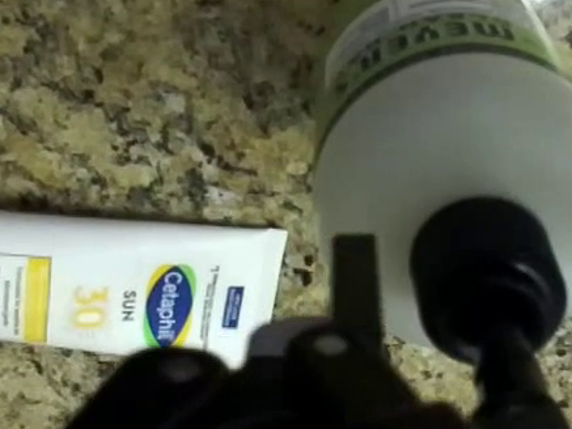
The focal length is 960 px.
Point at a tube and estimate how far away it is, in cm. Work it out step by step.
Location: (107, 287)
Opposite edges: (16, 340), (25, 215)
Size in the image = √((25 - 16)² + (340 - 215)²) = 125 px
Actual size ≈ 4.4 cm
Distance = focal length · actual size / size in the image = 960 · 4.4 / 125 = 33.8 cm
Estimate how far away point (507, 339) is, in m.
0.159
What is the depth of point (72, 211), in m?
0.329
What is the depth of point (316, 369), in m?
0.118
